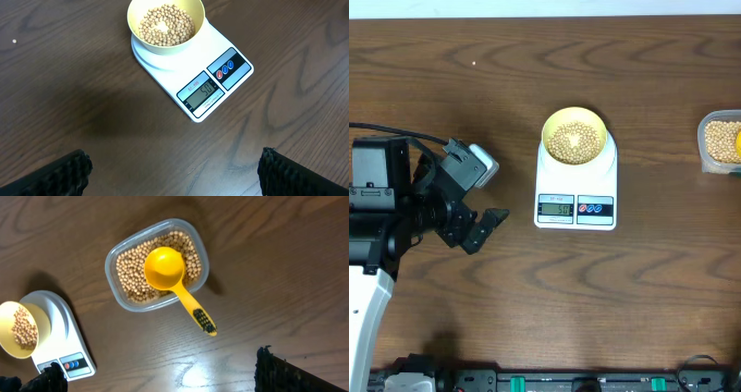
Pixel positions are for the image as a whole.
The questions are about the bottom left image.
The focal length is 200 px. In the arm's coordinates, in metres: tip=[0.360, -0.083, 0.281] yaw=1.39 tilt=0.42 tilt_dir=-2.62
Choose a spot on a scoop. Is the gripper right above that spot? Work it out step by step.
Scoop: pixel (164, 267)
Spot straight below the gripper: (193, 313)
Gap right in the picture ~ -0.047 m
Gap up in the picture ~ 0.069 m
Picture right, in the arm's axes = (cos(yaw), sin(yaw)) = (cos(1.39), sin(1.39)) = (0.180, 0.984)
Picture up, in the arm's axes = (-sin(yaw), cos(yaw)) = (-0.984, 0.180)
Move = gap right * picture right + gap up * picture up = -0.047 * (0.180, 0.984) + 0.069 * (-0.984, 0.180) = (-0.076, -0.034) m
Target = tip + move = (0.360, -0.083) + (-0.076, -0.034) = (0.284, -0.117) m
Distance to move = sqrt((-0.076)**2 + (-0.034)**2) = 0.083 m
Lined up (within 0.02 m)? 0.083 >= 0.02, so no
